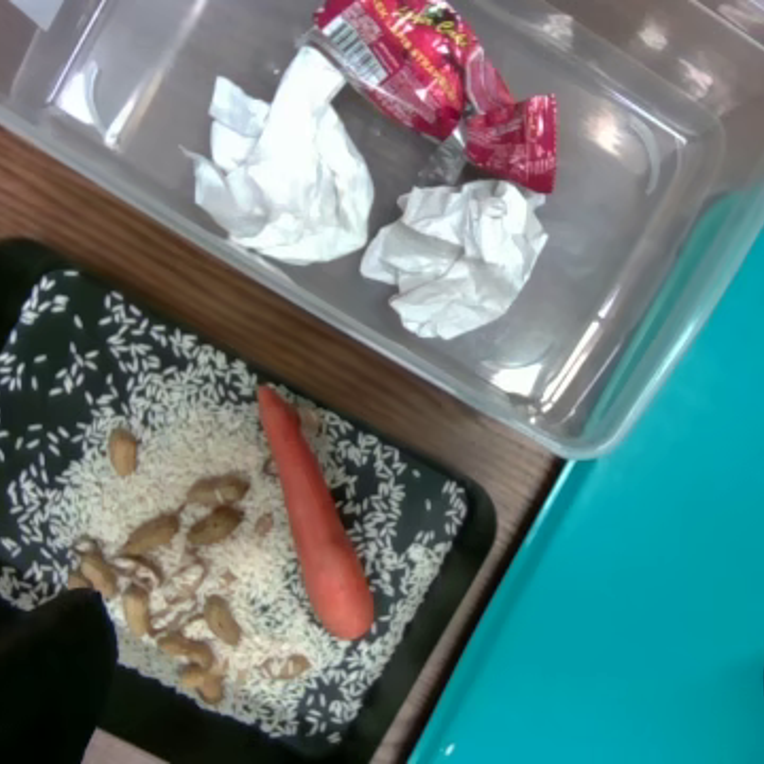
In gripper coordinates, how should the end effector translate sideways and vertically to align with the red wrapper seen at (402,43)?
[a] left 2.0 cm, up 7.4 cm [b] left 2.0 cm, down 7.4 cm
[a] left 2.0 cm, up 7.4 cm

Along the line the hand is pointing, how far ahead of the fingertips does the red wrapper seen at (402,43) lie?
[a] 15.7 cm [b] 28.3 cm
[b] 28.3 cm

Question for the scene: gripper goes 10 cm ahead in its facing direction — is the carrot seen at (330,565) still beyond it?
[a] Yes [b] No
[a] Yes

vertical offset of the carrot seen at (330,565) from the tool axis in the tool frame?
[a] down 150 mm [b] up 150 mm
[a] down 150 mm

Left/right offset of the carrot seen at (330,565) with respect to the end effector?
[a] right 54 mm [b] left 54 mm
[b] left 54 mm

